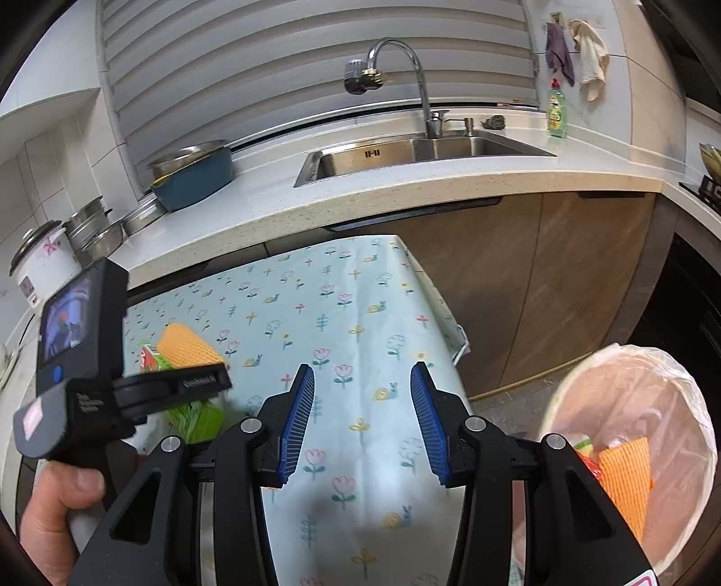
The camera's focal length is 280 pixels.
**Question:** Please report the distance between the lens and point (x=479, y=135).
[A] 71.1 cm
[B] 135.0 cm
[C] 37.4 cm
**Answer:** A

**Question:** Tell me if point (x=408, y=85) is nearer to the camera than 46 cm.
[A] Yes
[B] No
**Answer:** B

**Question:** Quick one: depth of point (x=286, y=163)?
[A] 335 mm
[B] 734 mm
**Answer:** B

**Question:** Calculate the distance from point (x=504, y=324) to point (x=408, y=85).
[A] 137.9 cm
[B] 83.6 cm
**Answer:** B

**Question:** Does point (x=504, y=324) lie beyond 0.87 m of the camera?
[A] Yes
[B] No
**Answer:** B

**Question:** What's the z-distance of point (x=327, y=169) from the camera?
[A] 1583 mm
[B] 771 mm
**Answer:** B

